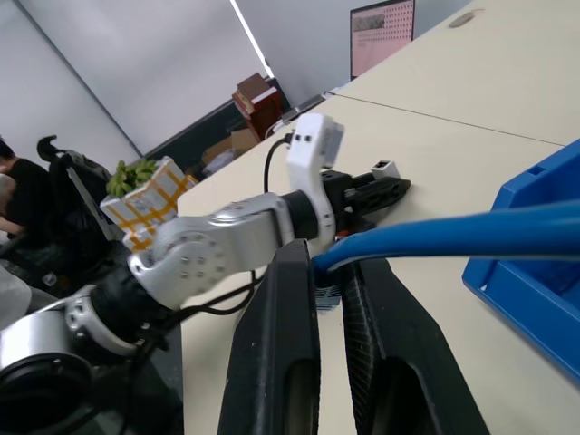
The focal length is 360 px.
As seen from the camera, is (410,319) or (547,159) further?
(547,159)

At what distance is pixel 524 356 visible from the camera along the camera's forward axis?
19.5cm

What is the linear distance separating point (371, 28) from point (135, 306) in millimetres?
962

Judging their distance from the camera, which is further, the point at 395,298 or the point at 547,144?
the point at 547,144

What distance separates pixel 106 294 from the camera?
0.262m

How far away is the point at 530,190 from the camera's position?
18.1cm

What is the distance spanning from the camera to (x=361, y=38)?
100.3 cm

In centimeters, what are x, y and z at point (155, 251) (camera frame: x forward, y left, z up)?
(25.7, 9.5, -2.4)

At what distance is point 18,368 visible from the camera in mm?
231

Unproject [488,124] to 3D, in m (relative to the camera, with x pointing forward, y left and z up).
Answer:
(0.369, -0.210, 0.098)

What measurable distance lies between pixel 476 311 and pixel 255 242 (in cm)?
15.8

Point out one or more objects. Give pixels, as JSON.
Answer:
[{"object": "cable", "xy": [472, 234]}]

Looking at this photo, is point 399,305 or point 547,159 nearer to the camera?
point 399,305

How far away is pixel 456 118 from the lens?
409 mm

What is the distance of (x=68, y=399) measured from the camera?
0.247 m

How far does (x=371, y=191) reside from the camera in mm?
319

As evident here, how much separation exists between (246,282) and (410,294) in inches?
11.91

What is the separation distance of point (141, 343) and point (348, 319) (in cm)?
26.3
